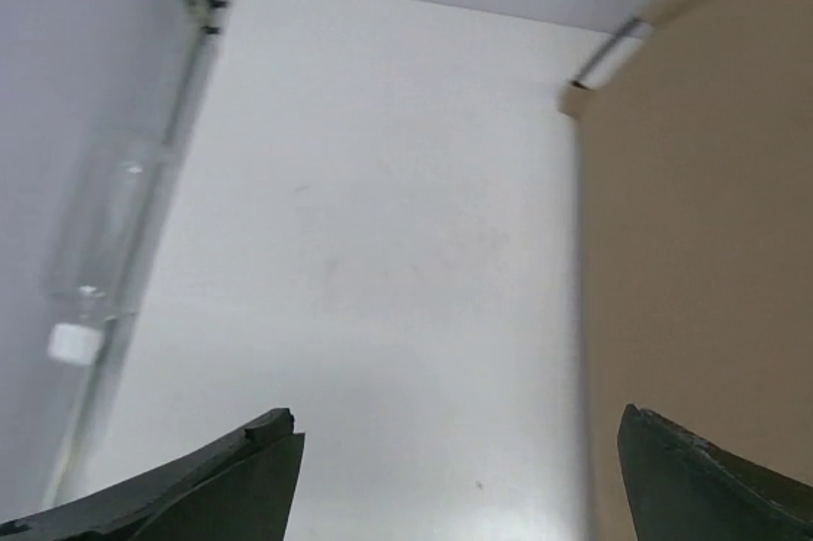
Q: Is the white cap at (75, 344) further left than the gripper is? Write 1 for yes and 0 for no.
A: 1
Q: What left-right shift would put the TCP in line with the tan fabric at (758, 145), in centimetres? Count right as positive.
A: +15.9
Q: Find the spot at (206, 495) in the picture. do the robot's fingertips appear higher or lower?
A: higher
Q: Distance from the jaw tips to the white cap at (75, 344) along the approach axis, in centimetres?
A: 19.1
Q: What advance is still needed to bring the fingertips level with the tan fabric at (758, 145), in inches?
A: 7.9
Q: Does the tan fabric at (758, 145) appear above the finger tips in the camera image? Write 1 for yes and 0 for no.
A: 1
